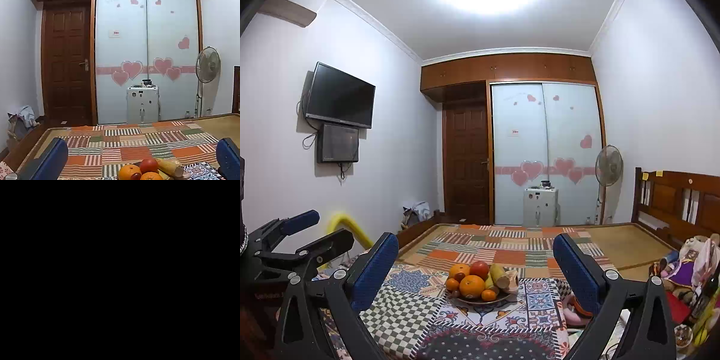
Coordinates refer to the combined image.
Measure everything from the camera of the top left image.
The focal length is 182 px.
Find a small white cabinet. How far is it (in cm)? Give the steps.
Pixel: (142, 104)
Opposite edges: (127, 104), (158, 104)
Size in pixels = 158 - 127 = 31 px
Physical size ≈ 35.9 cm
Distance = focal length · physical size / size in pixels = 182 · 35.9 / 31 = 210.8 cm
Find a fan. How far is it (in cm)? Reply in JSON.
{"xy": [208, 66], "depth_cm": 200.1}
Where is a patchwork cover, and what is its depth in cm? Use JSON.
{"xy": [142, 139], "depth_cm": 124.6}
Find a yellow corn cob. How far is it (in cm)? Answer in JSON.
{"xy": [169, 166], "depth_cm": 44.9}
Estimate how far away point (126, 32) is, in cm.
231.1
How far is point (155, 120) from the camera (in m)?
2.08
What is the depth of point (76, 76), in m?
2.79
